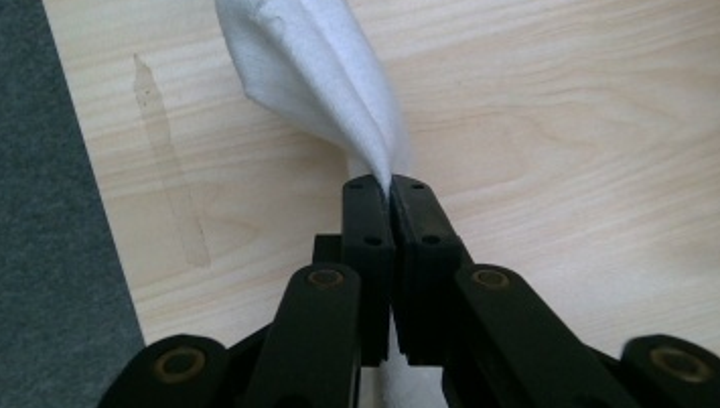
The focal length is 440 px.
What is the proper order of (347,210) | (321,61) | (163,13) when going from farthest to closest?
(163,13) > (321,61) > (347,210)

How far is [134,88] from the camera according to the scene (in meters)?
0.178

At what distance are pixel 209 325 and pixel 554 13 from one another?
0.193m

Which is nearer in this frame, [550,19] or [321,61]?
[321,61]

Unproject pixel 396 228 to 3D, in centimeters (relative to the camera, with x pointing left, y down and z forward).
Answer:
(-0.8, 0.5, 9.8)

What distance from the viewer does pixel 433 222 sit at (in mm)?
92

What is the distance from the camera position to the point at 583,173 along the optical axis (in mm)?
187

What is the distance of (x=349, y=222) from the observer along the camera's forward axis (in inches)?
3.63

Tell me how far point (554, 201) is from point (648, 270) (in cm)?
5.2

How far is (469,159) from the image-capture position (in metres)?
0.185

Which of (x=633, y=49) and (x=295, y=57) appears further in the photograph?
(x=633, y=49)

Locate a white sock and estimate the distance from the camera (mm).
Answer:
[319, 61], 118 mm

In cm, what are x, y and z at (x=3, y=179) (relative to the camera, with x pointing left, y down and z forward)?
(66.0, -4.5, 79.7)

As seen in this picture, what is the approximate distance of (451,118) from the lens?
0.602 ft

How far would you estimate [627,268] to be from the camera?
0.624 ft

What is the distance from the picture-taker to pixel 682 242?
191 millimetres

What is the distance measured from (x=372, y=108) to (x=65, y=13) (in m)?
0.139

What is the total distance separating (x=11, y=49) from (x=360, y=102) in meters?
0.948
